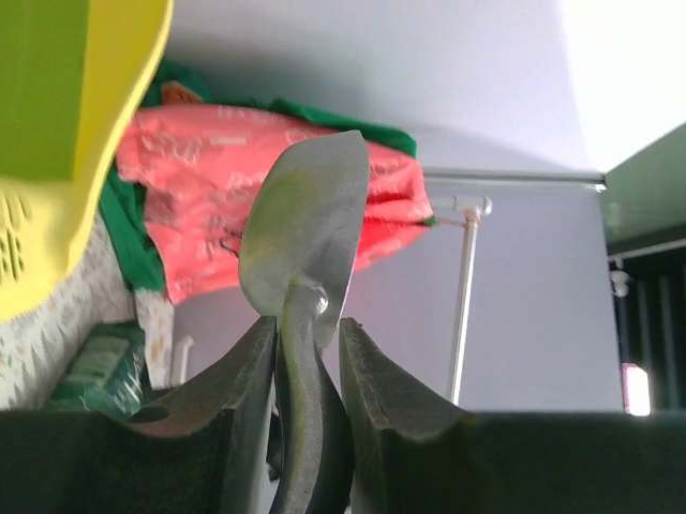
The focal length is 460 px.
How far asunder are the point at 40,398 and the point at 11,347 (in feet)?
0.236

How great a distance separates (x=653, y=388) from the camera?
8.050ft

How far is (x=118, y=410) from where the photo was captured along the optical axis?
0.459m

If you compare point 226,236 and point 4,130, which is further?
point 226,236

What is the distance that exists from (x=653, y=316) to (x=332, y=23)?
2.617 meters

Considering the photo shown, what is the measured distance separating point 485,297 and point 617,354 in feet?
1.028

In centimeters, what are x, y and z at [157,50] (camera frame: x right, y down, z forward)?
(-12.5, -13.8, 30.1)

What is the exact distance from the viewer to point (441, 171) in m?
1.050

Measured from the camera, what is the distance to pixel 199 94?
2.065 feet

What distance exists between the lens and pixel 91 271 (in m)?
0.521

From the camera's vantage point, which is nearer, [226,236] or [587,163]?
[226,236]

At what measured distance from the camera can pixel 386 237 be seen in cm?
76.7

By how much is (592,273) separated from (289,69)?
2.721 feet

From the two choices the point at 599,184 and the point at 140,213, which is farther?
the point at 599,184

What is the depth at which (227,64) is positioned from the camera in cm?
62.6

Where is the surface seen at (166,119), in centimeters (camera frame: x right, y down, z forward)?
(-20.5, -16.0, 52.3)

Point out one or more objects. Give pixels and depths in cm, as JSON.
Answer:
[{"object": "scoop", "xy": [309, 225], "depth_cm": 15.8}]

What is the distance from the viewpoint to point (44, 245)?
0.250m
